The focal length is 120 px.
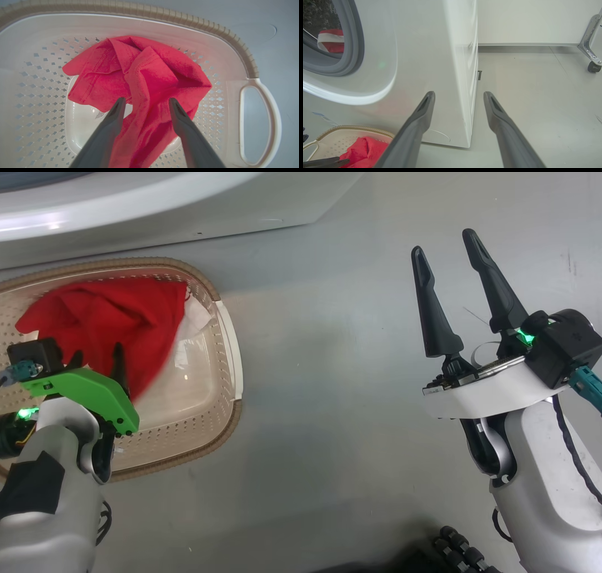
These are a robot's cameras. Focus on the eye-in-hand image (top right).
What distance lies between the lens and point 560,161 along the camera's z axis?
317mm

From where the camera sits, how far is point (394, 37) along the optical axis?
0.16m

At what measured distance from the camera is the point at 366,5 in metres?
0.15

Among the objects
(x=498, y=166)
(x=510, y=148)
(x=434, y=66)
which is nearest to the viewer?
(x=510, y=148)

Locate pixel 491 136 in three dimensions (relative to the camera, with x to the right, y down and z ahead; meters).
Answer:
(0.126, 0.167, 0.394)

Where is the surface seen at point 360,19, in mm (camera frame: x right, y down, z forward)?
(-123, -86, 162)

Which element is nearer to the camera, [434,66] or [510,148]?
[510,148]

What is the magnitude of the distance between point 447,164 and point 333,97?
34.8 cm

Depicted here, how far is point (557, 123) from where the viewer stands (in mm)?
398

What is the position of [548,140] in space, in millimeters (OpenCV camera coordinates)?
(287, 171, 361)

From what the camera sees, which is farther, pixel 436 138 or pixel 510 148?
pixel 436 138

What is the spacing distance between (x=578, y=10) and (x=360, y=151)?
98.0 cm

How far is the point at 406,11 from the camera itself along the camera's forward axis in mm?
127

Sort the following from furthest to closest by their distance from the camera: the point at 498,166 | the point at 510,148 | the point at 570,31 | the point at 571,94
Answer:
the point at 570,31 → the point at 571,94 → the point at 498,166 → the point at 510,148

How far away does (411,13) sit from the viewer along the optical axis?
0.418 ft

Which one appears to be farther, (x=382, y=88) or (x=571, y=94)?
(x=571, y=94)

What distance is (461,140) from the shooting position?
0.32 m

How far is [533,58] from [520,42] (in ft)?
0.39

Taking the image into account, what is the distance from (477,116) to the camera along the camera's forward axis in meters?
0.45

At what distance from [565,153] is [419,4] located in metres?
0.49

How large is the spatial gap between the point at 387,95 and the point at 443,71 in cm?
13.5

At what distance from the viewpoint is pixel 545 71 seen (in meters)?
0.59

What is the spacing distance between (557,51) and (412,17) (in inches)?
34.38
